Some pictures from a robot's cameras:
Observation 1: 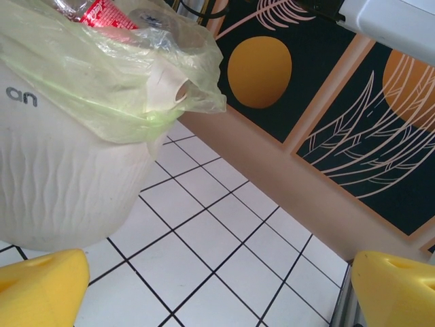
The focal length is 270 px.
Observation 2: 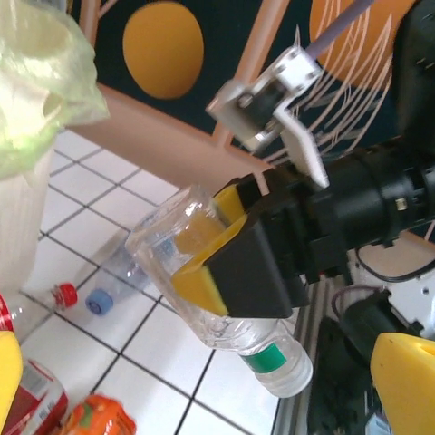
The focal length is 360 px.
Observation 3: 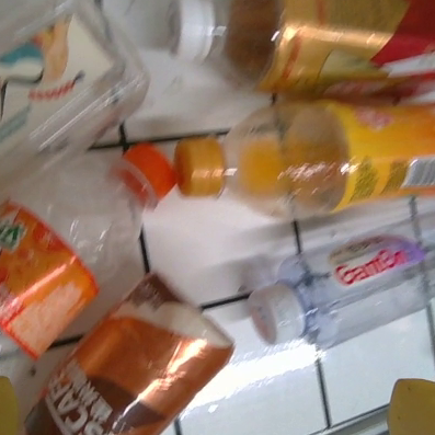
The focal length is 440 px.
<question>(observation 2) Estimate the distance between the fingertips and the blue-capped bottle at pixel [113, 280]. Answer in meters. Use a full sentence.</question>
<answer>Measured at the fingertips, my distance to the blue-capped bottle at pixel [113, 280] is 0.440 m.</answer>
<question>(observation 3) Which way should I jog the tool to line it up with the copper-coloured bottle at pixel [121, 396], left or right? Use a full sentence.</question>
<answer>To bring the tool in line with the copper-coloured bottle at pixel [121, 396], nudge it left.</answer>
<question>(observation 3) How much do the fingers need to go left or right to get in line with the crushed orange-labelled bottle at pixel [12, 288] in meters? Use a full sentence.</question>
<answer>Seen from the wrist camera, the crushed orange-labelled bottle at pixel [12, 288] is offset from the fingertips by 0.073 m to the left.</answer>
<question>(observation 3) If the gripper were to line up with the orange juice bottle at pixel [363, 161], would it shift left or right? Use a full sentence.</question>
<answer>For alignment with the orange juice bottle at pixel [363, 161], the direction of travel is right.</answer>
